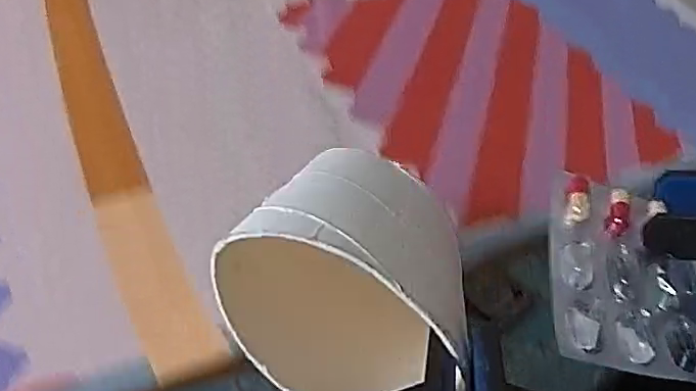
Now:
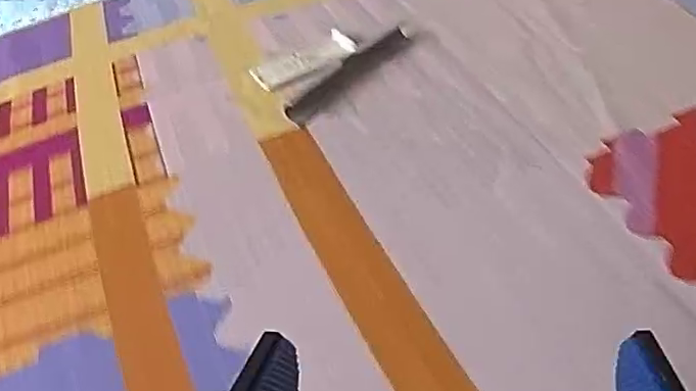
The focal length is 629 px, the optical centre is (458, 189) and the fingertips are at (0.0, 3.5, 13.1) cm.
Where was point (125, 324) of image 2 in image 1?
out of view
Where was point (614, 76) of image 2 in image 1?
out of view
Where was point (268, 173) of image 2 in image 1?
out of view
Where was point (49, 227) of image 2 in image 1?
out of view
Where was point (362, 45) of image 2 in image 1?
out of view
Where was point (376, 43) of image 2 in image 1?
out of view
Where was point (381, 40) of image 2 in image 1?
out of view
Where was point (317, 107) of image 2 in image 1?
out of view
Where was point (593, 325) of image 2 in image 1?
[238, 98]
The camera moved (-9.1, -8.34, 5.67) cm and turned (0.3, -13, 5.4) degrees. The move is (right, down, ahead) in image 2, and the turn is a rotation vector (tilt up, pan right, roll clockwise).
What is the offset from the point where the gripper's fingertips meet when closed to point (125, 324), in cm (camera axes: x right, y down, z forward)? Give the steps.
Match in image 1: out of view, so can't triangulate
Estimated depth ≈ 21.3 cm
Right of the camera ≈ -12.8 cm
Down from the camera ≈ 5.2 cm
Offset = (right, down, depth) - fingertips = (-12.8, 5.2, 21.3) - (0.0, 3.5, 13.1) = (-12.8, 1.7, 8.2) cm
If I closed now, would that point be between the fingertips? no
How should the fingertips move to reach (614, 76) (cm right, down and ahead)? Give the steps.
Match in image 1: out of view, so can't triangulate
Estimated depth ≈ 35.0 cm
Right of the camera ≈ 9.0 cm
Down from the camera ≈ -6.5 cm
Offset = (right, down, depth) - fingertips = (9.0, -6.5, 35.0) - (0.0, 3.5, 13.1) = (9.0, -10.0, 21.9) cm
If I closed now, would that point be between the fingertips? no
